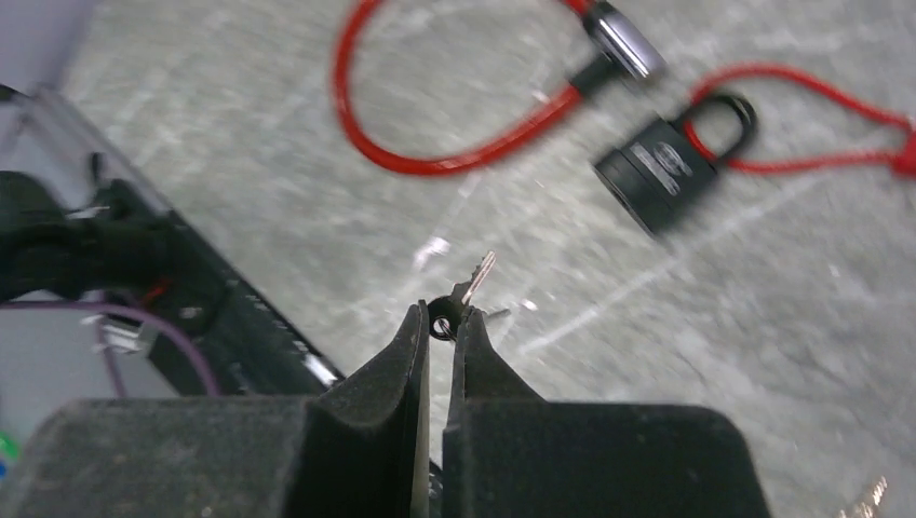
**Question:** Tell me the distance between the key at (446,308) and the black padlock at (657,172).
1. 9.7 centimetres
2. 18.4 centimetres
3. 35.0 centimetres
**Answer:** 2

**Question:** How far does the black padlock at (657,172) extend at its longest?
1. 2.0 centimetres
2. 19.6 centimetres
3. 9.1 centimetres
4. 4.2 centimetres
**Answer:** 3

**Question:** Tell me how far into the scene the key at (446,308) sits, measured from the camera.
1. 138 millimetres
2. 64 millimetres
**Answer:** 1

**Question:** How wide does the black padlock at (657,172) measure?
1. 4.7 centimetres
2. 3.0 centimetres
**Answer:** 1

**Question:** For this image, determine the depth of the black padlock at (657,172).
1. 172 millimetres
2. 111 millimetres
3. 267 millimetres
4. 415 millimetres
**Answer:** 3

